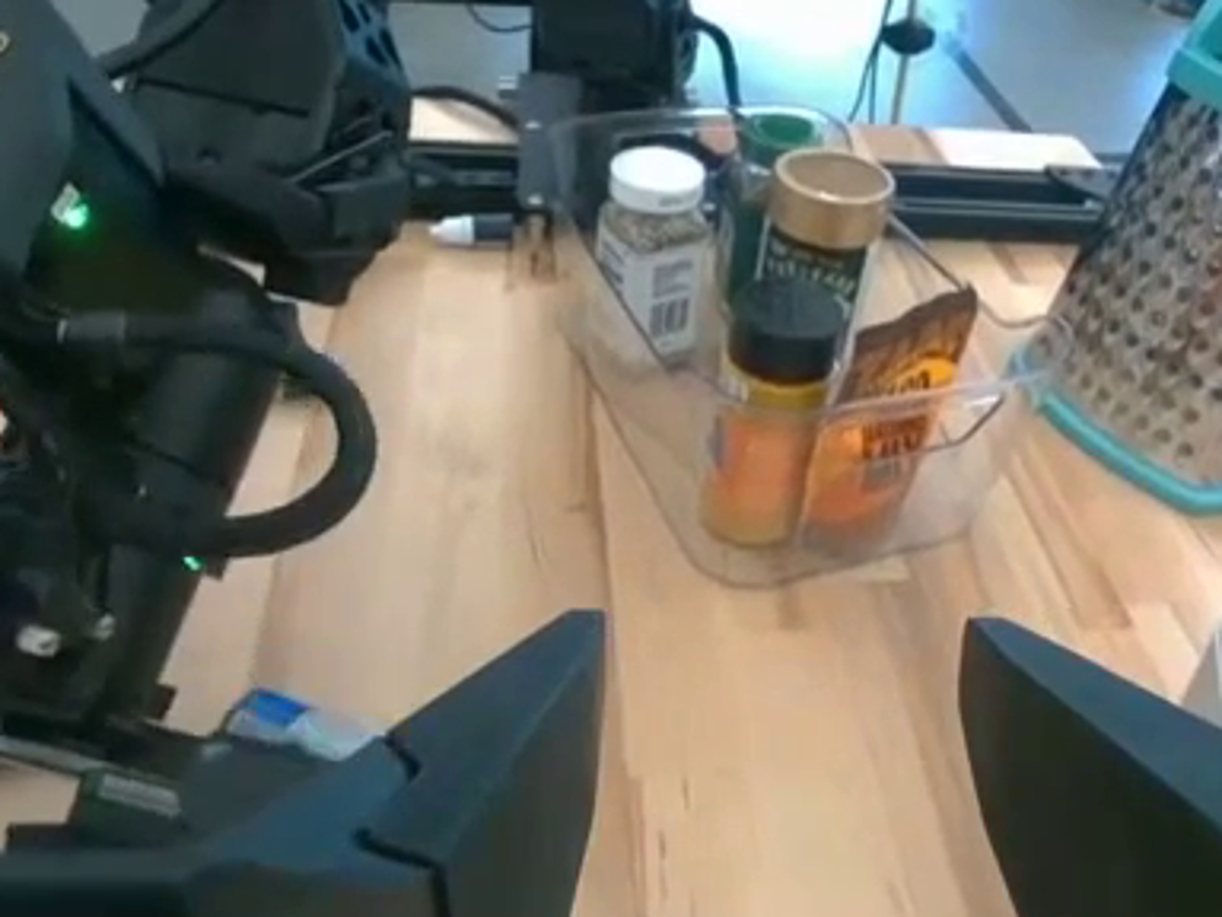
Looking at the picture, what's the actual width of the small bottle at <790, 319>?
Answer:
approx. 3.4 centimeters
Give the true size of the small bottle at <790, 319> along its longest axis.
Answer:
approx. 11.3 centimeters
